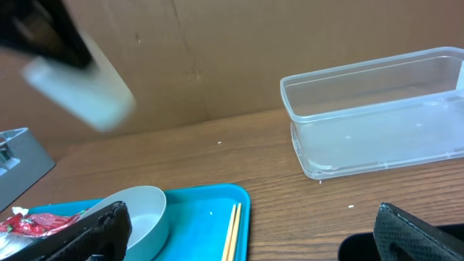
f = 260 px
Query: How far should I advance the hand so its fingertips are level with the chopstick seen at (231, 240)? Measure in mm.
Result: 144 mm
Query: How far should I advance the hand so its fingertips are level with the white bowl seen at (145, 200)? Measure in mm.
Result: 212 mm
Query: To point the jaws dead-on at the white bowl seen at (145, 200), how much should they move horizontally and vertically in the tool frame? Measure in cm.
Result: 15.2 cm to the left, then 18.2 cm down
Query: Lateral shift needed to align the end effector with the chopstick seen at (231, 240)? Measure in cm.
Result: 2.4 cm to the left
